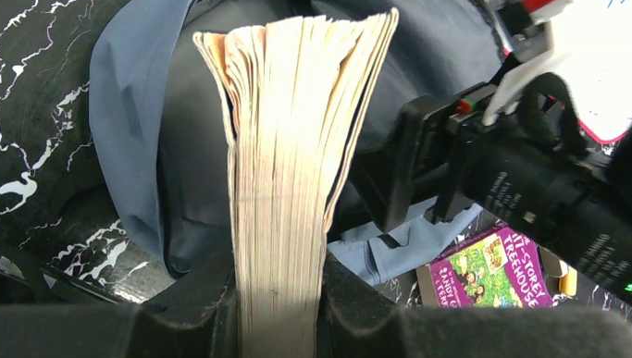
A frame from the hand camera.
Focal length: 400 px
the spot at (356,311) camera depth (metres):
0.074
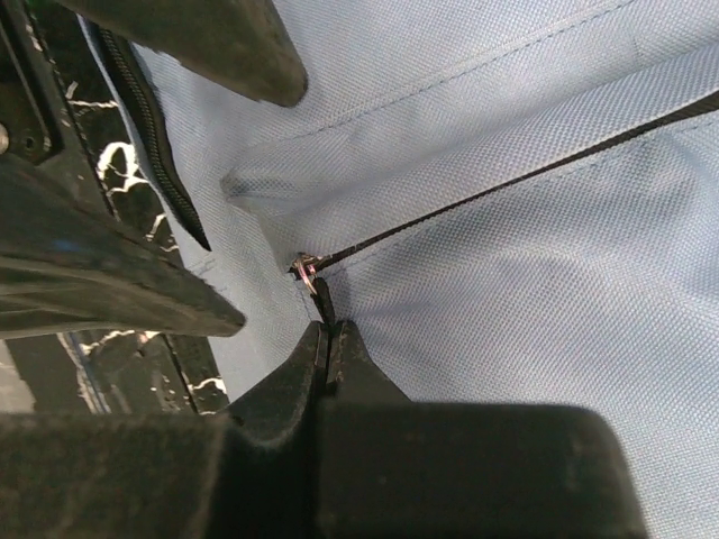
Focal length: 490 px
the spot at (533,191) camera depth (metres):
0.136
